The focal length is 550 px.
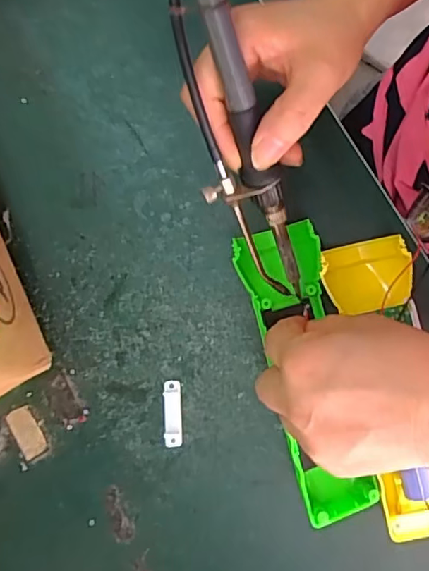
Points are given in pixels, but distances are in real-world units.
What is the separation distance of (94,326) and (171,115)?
142mm

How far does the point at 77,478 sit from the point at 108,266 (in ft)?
0.409

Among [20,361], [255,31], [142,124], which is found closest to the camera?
[255,31]

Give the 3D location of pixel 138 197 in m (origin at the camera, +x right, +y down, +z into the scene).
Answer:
(-0.048, -0.060, 0.355)

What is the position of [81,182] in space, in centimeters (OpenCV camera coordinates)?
(-8.5, -7.0, 36.0)

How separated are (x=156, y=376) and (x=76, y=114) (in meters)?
0.177

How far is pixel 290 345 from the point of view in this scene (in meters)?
0.262

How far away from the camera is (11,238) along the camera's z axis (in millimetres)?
363

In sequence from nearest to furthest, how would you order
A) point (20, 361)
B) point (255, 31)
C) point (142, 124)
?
point (255, 31) → point (20, 361) → point (142, 124)

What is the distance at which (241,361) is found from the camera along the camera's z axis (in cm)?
34.7

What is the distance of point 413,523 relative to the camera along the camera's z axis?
322 mm

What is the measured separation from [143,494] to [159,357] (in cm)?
7.8

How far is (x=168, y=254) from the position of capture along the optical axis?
0.352 meters

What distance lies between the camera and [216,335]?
0.349 meters

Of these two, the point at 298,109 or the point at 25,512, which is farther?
the point at 25,512

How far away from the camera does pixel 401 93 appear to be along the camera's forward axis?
0.403m

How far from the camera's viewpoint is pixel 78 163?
35.9 centimetres

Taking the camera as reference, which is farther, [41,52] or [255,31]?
[41,52]

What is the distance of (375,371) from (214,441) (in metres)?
0.139

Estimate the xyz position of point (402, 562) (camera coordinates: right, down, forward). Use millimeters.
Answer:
(110, 155, 339)

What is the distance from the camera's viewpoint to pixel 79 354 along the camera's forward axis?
1.178ft

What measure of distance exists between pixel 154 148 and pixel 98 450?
18.7 cm

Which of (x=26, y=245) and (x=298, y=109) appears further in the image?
(x=26, y=245)
